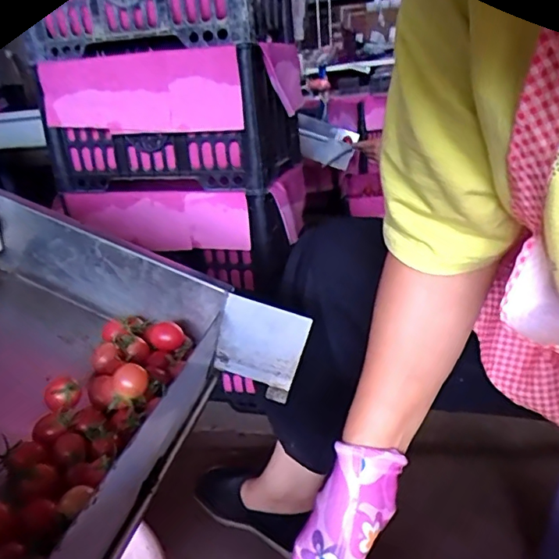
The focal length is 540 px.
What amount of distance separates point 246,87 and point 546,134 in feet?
1.878

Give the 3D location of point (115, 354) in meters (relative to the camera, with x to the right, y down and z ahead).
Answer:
(-0.140, 0.063, 0.459)

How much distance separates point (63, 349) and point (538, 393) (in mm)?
413

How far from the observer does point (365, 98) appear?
2199mm

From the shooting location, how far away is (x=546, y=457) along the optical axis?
0.797 metres

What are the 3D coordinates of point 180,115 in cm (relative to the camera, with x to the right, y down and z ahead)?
(-14.4, -23.9, 78.9)

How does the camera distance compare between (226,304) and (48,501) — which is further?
(226,304)

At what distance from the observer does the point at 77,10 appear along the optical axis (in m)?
0.755

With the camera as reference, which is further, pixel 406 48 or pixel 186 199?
pixel 186 199

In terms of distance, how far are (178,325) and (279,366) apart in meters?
0.101

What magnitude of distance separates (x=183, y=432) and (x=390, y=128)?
0.925 feet

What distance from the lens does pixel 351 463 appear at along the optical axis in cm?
38.9

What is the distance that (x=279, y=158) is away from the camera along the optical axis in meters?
0.914

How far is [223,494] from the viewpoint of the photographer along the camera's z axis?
2.524ft

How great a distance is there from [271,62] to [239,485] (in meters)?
0.599

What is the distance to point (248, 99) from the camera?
2.530ft

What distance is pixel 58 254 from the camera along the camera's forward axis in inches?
20.89

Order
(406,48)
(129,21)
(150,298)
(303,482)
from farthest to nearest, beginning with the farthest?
1. (129,21)
2. (303,482)
3. (150,298)
4. (406,48)

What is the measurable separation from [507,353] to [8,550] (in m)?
0.395

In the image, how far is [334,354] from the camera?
1.857 feet

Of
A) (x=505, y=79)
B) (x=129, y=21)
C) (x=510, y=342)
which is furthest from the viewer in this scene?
(x=129, y=21)

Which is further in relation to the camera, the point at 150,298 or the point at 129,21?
the point at 129,21

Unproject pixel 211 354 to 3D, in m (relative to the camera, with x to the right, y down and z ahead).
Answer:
(-0.062, 0.069, 0.492)
